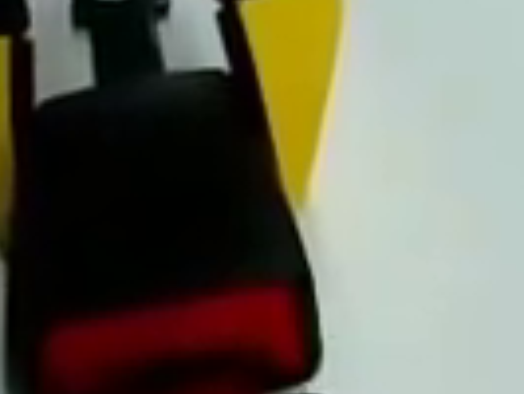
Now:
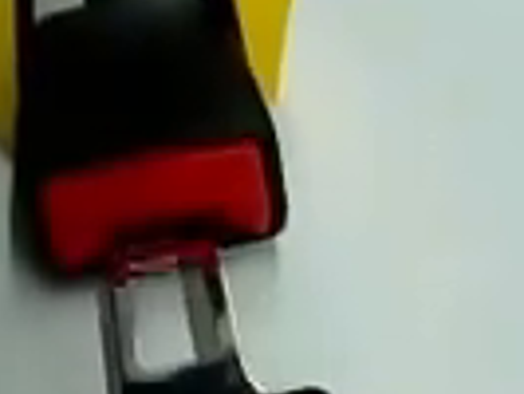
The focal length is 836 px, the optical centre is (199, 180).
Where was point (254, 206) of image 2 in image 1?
[284, 342]
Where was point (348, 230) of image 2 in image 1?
[386, 354]
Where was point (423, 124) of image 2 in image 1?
[466, 221]
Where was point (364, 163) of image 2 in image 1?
[402, 271]
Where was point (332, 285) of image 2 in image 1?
out of view
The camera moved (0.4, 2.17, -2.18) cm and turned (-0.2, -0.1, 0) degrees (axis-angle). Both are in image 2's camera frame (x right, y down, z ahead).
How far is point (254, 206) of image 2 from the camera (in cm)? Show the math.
In image 1: (284, 342)
Lens distortion: small
With the camera's turn undone = (284, 342) rotated by (0.2, 0.1, 0) degrees = (285, 339)
Disparity in y = 339 - 206 = 133 px
Pixels from centre = 339 - 180 = 159 px
Depth = (focal length · move down - pixels from centre · move ahead) / disparity = (836 · 2.17 - 159 · (-2.18)) / 133 = (1814.12 - (-346.62)) / 133 = 2160.74 / 133 = 16.2 cm
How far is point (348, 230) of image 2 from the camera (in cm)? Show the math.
In image 1: (386, 354)
Lens distortion: too large to triangulate
Depth by eye ≈ 17.4 cm
